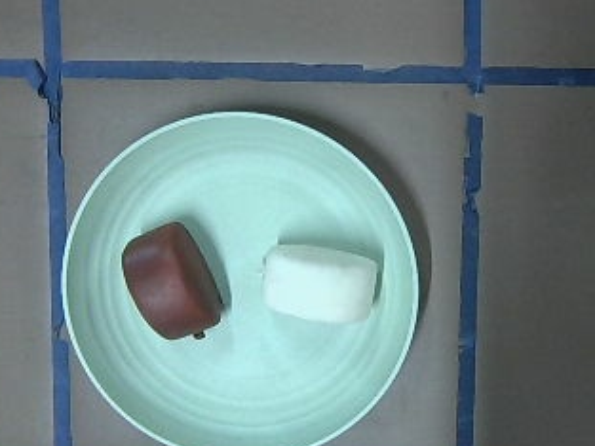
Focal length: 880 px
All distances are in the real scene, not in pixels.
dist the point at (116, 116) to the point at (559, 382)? I get 30.2 cm.
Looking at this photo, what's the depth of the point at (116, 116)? That's 52.3 cm.
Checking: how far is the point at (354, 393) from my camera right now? Somewhere near 50.9 cm.
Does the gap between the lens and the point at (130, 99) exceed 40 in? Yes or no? No
